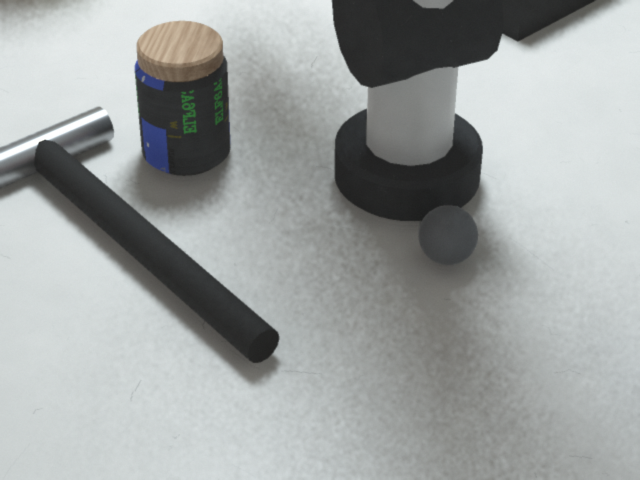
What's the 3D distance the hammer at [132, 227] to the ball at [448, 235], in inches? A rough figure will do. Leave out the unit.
8
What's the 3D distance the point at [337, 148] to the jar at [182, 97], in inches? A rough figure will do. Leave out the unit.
5
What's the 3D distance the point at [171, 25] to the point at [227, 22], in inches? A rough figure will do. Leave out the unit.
8
